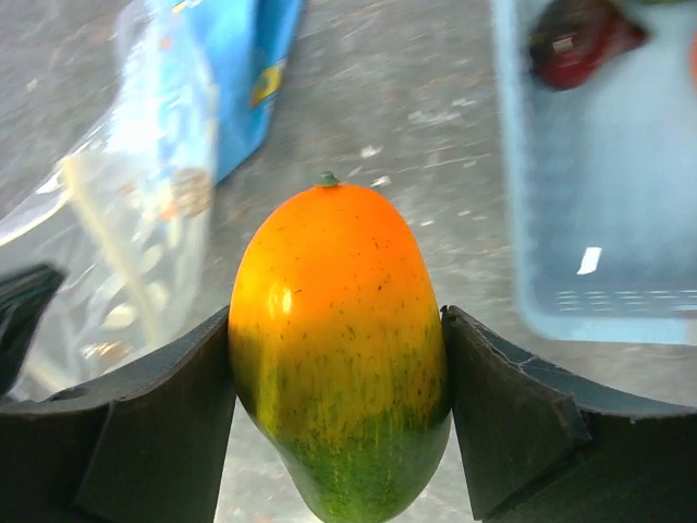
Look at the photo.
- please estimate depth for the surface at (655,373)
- about 0.247 meters
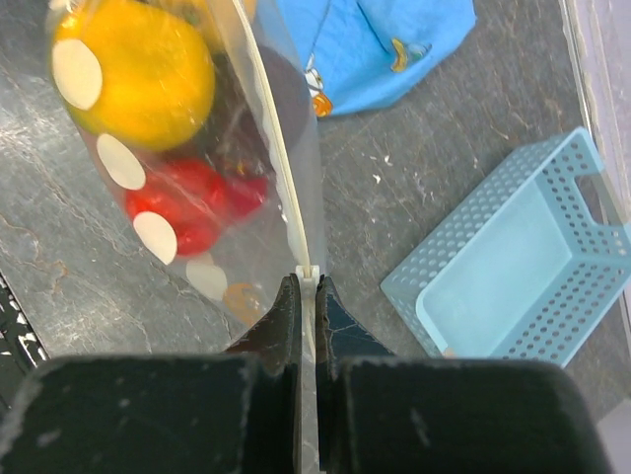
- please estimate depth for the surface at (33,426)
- about 0.031 meters
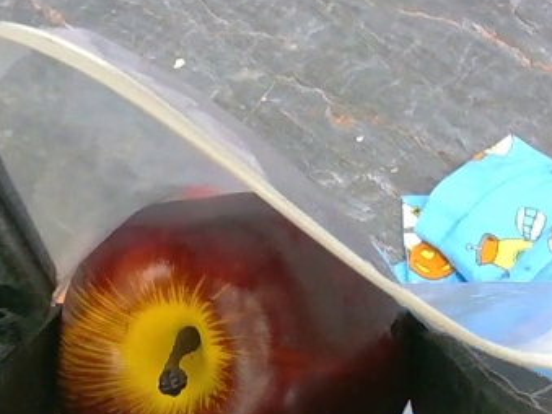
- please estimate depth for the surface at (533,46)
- about 0.484 meters
